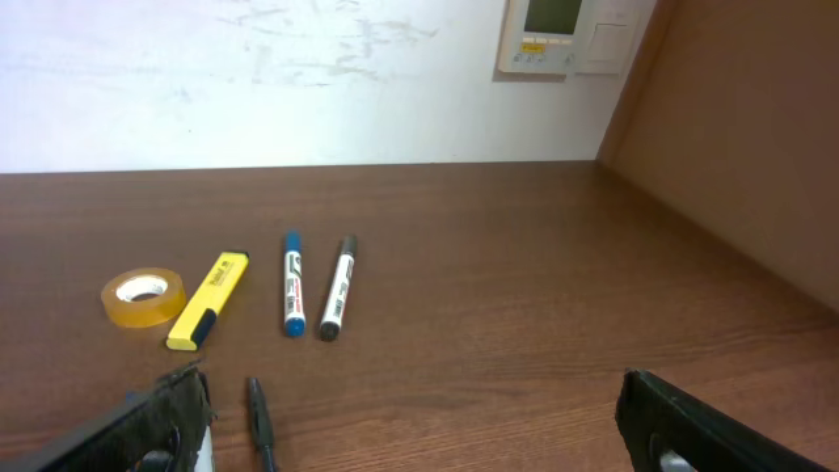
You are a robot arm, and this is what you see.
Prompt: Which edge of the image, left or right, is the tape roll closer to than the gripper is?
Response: left

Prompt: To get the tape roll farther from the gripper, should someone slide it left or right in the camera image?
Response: left

